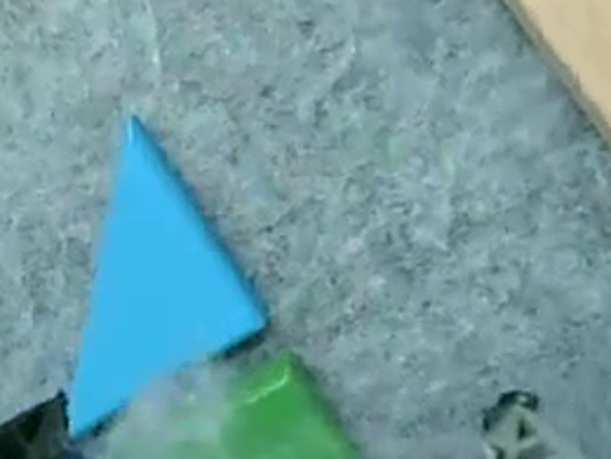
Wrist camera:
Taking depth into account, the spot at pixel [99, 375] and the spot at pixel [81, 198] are 0.025 m apart.
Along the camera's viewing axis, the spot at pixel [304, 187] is 0.150 m out.
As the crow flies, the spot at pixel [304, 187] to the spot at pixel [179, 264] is 0.021 m.
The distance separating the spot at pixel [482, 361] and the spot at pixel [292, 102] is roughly 0.046 m.
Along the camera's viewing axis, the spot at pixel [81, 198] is 0.150 m out.
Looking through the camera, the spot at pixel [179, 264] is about 0.143 m away.
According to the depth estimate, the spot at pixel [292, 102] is 0.147 m from the camera.
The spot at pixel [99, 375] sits 0.147 m from the camera.
